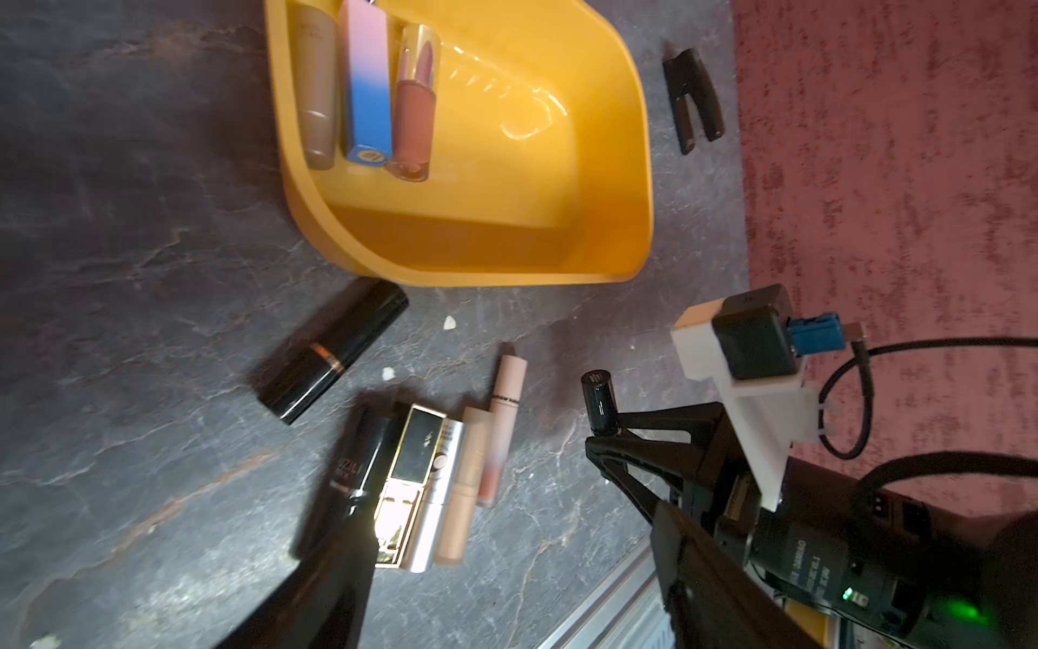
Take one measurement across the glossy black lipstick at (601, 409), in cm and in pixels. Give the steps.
Physical size ~ 4.3 cm
Edges: (594, 370), (607, 435)
Size in pixels = sqrt((607 - 594)**2 + (435 - 370)**2) = 66 px
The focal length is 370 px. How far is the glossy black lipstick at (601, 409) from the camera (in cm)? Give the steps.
Depth = focal length * physical size / size in pixels = 370 * 4.3 / 66 = 24.1 cm
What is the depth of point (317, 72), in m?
0.17
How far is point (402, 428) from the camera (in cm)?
19.2
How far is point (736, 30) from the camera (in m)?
0.66
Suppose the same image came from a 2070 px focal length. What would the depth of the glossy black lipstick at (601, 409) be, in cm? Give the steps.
Depth = focal length * physical size / size in pixels = 2070 * 4.3 / 66 = 134.9 cm
